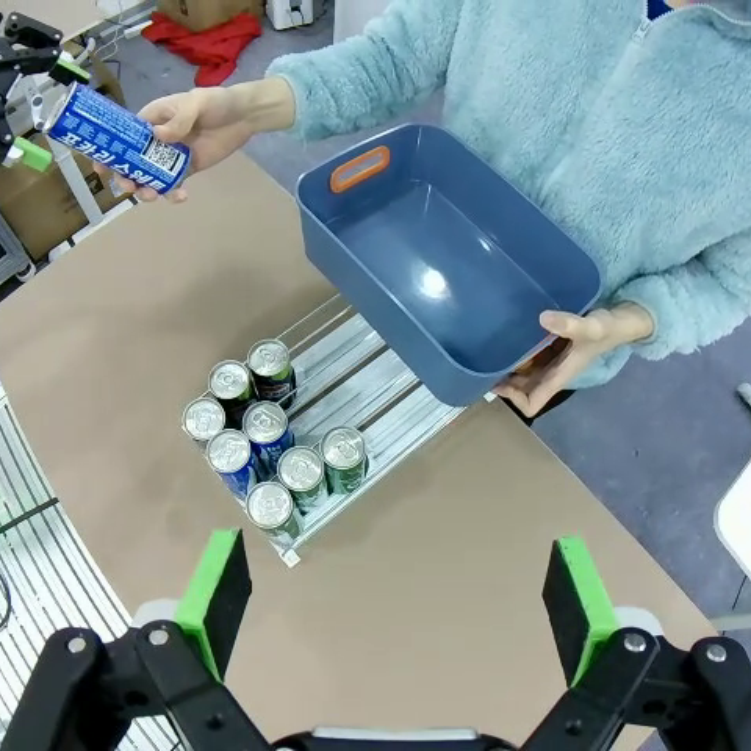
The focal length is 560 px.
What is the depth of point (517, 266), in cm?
63.9
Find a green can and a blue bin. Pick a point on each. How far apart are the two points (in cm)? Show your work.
Green can: at (343, 446), depth ≈ 62.0 cm
Blue bin: at (449, 262), depth ≈ 64.0 cm
Offset in the image plane ≈ 24.3 cm
Depth offset = 64.0 - 62.0 = 2.0 cm
Distance = sqrt(offset in the image plane^2 + depth offset^2) = sqrt(24.3^2 + 2.0^2) = 24.4 cm
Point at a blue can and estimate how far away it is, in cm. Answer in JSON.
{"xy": [99, 129], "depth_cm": 38.9}
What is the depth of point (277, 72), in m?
0.542
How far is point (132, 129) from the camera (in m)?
0.410
